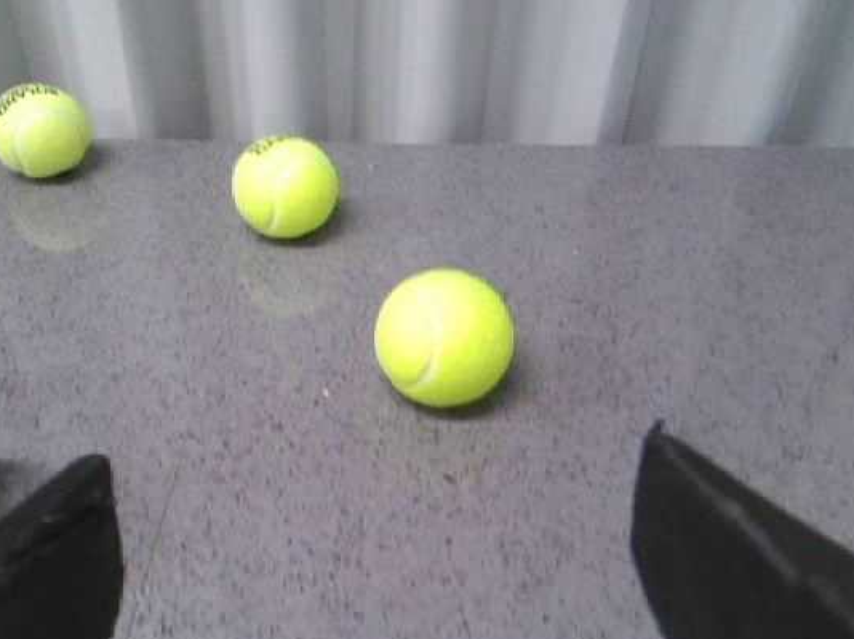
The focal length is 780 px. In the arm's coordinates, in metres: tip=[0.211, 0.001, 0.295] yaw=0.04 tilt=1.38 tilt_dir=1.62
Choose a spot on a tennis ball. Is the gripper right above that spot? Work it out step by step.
Tennis ball: pixel (442, 336)
Where the gripper would land: below the image
Gap right in the image: about 0.025 m
Gap up in the image: about 0.208 m
Image right, in the arm's axes = (cos(yaw), sin(yaw)) = (cos(0.04), sin(0.04)) = (0.999, 0.040)
Image up, in the arm's axes = (-sin(yaw), cos(yaw)) = (-0.040, 0.999)
Move = gap right * image right + gap up * image up = 0.025 * (0.999, 0.040) + 0.208 * (-0.040, 0.999) = (0.017, 0.209) m
Goal = tip + move = (0.211, 0.001) + (0.017, 0.209) = (0.228, 0.210) m
Length of the move = sqrt(0.017^2 + 0.209^2) = 0.210 m
Lined up (within 0.02 m)? 0.210 >= 0.02, so no
